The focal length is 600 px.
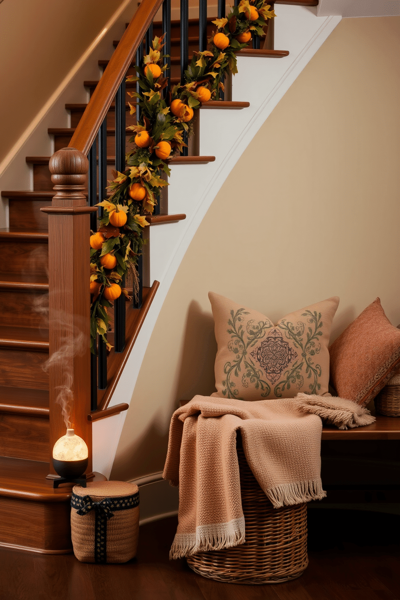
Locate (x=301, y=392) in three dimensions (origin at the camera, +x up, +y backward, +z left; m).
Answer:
(-0.38, -2.49, -0.42)

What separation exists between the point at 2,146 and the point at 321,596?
8.96ft

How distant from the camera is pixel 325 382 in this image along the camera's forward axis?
2.52 metres

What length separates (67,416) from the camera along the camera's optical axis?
209cm

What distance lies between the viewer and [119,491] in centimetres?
204

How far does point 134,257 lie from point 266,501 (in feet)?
3.27

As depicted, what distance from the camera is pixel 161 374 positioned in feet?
8.36

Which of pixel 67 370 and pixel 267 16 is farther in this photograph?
pixel 267 16

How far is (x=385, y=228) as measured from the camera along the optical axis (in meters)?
2.80

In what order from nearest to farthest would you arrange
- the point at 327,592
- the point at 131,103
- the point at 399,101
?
the point at 327,592 < the point at 131,103 < the point at 399,101

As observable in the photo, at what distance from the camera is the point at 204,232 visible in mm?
2641

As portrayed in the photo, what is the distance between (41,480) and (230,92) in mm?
1778

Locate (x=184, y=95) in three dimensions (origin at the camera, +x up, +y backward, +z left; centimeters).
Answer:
(83, -242, 6)

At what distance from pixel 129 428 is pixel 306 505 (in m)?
0.75

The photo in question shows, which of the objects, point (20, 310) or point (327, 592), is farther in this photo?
point (20, 310)

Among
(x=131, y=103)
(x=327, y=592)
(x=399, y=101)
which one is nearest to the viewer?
(x=327, y=592)

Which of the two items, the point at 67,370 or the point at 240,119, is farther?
the point at 240,119

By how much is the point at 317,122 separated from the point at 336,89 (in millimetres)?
171

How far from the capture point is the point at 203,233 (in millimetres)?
2641

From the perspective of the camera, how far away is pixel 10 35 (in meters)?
3.14

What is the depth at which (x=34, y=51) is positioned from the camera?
132 inches

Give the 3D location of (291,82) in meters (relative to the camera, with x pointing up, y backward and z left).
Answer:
(0.98, -2.68, -0.41)

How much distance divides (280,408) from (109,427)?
2.18 feet
